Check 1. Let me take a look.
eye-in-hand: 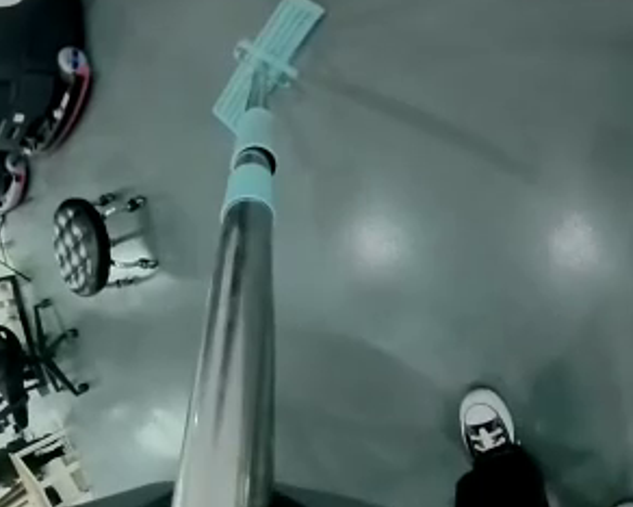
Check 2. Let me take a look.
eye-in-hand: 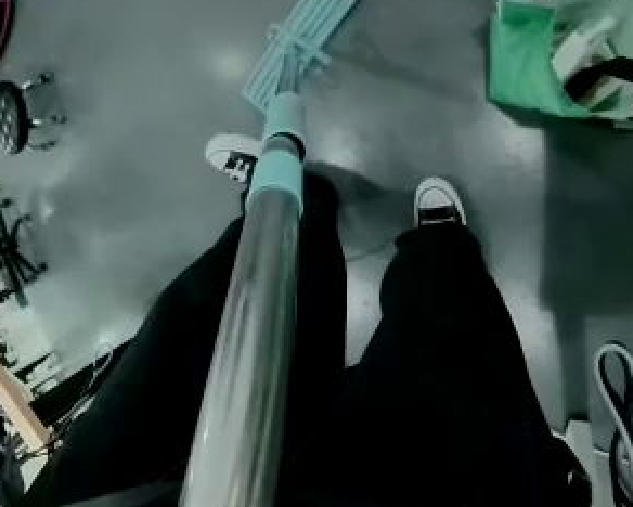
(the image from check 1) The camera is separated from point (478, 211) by 64 cm.
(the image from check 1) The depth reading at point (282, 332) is 86 cm.
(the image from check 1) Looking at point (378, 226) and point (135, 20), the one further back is point (135, 20).
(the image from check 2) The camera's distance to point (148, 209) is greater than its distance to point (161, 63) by 24 cm.
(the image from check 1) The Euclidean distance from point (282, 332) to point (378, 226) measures 37 cm.
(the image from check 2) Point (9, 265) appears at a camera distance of 180 cm.
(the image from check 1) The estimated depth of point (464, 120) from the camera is 63 cm.
